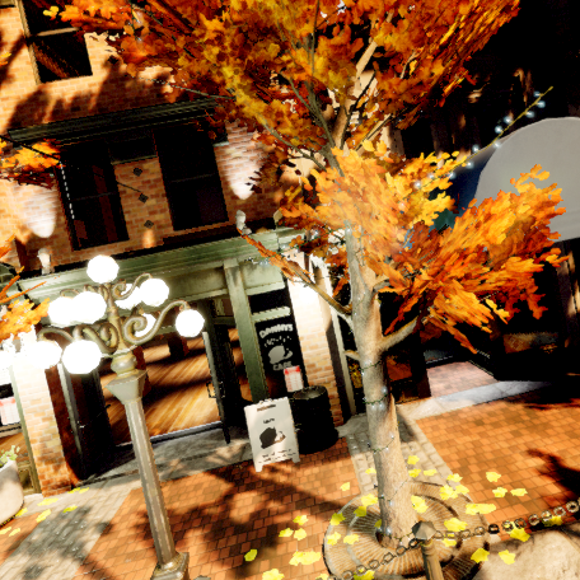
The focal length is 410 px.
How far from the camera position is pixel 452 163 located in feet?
14.9

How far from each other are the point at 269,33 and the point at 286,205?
105 inches

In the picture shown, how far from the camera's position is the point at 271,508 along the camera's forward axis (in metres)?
5.96

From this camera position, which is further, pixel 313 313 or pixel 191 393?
pixel 191 393

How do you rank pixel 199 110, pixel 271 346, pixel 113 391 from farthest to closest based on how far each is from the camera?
1. pixel 271 346
2. pixel 199 110
3. pixel 113 391

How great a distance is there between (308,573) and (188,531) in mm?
2036

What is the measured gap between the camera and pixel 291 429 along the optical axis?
22.9 ft

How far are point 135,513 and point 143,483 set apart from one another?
11.4 feet

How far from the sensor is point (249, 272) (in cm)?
778

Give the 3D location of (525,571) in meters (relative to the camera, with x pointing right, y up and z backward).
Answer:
(2.25, -2.66, -3.88)

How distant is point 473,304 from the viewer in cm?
245

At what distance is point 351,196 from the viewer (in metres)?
2.78

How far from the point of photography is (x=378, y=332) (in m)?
4.41

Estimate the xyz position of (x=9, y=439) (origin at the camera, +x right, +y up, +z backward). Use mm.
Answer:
(-7293, -3858, -11832)

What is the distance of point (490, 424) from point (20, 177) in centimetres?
801

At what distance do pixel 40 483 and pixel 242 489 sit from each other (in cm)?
393

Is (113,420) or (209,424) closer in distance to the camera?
(209,424)

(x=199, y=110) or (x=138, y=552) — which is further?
(x=199, y=110)

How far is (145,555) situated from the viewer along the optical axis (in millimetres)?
5707

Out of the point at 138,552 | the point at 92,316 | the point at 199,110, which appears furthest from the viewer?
the point at 199,110

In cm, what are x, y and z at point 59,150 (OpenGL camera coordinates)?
(-355, 219, -655)

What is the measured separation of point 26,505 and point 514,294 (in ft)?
28.7

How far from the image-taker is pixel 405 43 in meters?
3.13
